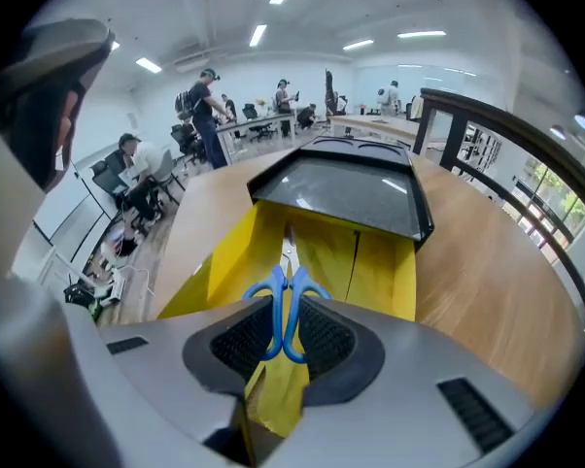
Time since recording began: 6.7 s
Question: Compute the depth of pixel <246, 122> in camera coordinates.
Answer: 165.3 centimetres

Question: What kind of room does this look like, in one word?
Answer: Office

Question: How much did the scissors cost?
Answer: Can't tell from the photo.

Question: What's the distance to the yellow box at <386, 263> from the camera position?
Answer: 16.2 centimetres

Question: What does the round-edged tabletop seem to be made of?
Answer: It seems to be made of wood or a wood-look laminate.

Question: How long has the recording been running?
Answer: 6.7 seconds

